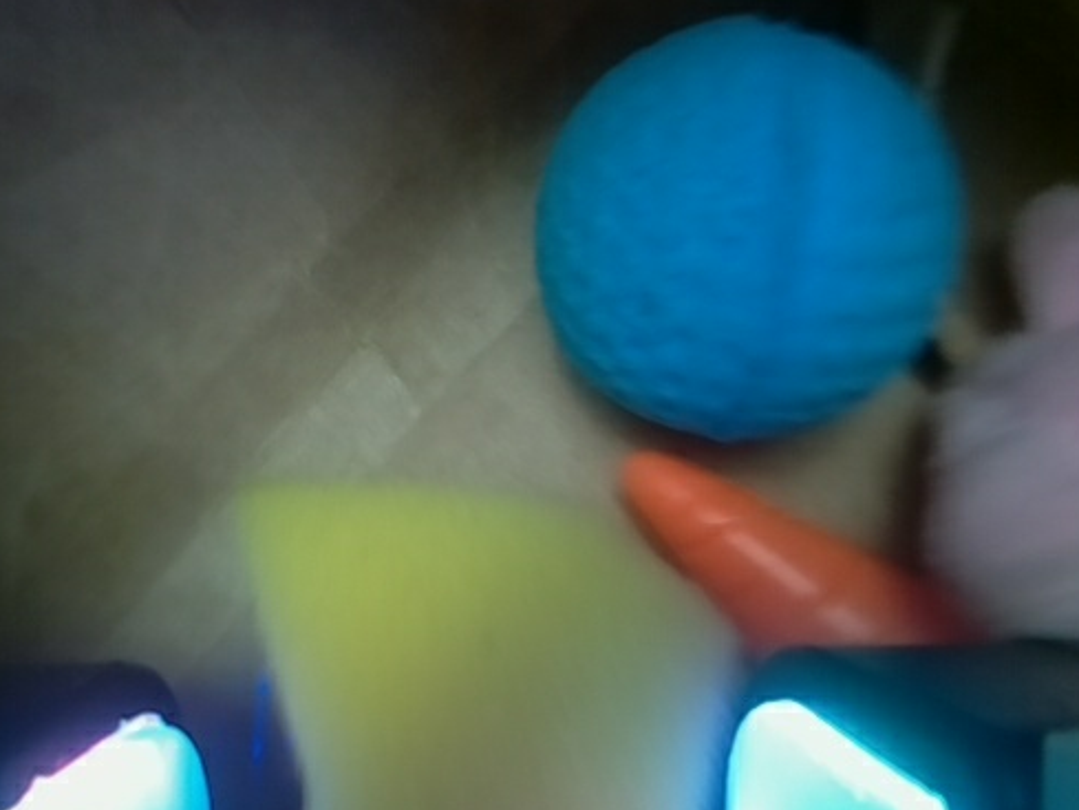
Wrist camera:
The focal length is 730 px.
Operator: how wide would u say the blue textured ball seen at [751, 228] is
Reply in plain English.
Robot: I'd estimate 1.5 inches.
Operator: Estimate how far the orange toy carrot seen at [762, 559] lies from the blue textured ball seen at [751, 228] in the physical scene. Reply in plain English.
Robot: roughly 1.4 inches
